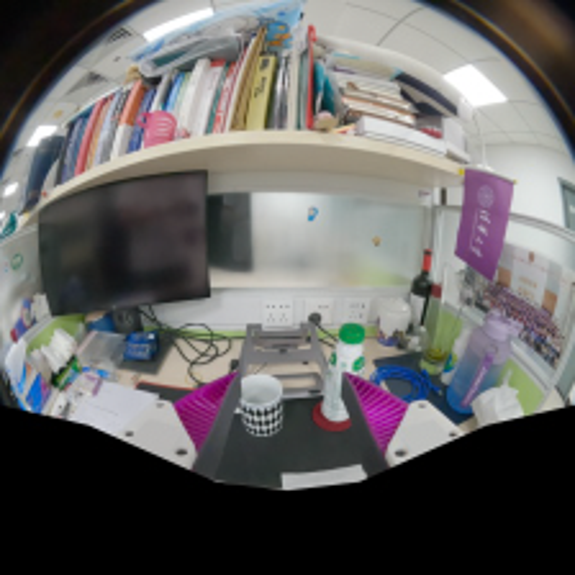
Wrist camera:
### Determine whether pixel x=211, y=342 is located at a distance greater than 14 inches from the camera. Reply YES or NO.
YES.

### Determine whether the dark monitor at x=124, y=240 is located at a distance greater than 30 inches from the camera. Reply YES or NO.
NO.

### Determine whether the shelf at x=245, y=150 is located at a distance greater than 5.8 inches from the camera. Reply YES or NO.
YES.

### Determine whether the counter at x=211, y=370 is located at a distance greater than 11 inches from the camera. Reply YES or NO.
YES.

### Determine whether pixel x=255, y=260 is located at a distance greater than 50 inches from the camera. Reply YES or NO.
NO.

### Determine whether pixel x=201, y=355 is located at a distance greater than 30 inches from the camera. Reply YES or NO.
NO.

